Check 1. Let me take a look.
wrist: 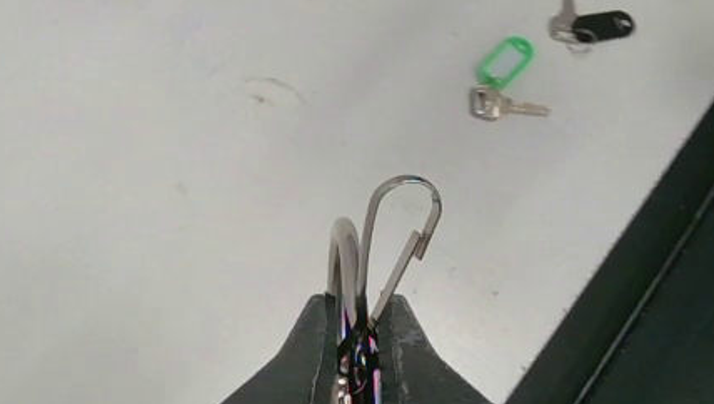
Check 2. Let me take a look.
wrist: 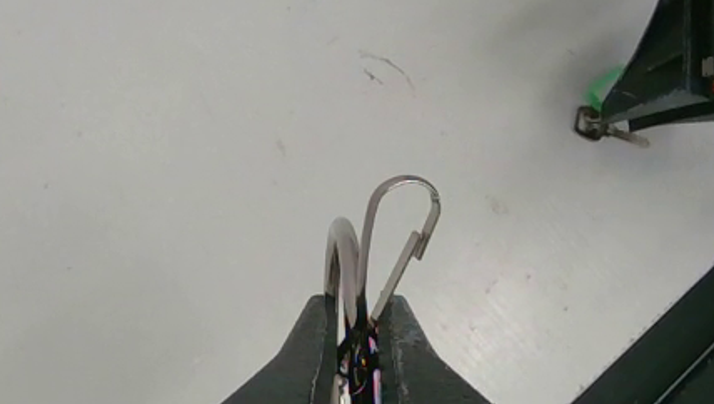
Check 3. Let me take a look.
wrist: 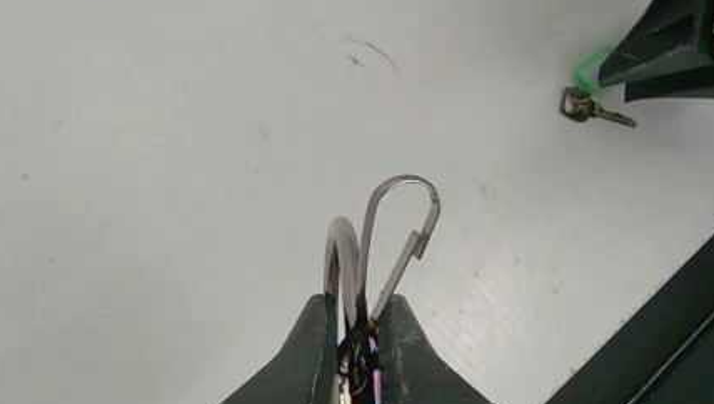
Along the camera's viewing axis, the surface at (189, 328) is 39.7cm out.
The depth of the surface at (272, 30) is 47.2cm.
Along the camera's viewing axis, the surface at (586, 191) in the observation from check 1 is 46.5cm out.
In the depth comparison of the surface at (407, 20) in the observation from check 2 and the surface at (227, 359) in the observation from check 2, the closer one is the surface at (227, 359) in the observation from check 2.
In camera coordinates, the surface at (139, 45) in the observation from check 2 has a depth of 46.9cm.
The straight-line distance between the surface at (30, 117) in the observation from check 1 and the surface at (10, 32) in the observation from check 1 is 6.5cm.
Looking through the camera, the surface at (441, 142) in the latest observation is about 45.6cm away.
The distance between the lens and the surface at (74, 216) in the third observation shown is 41.3cm.
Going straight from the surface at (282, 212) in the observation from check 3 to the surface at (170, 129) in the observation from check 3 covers 8.5cm.
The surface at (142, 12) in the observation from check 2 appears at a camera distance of 47.9cm.
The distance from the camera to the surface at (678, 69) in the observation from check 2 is 39.5cm.
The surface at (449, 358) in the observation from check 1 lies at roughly 41.8cm from the camera.
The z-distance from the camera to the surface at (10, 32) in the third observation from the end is 47.4cm.
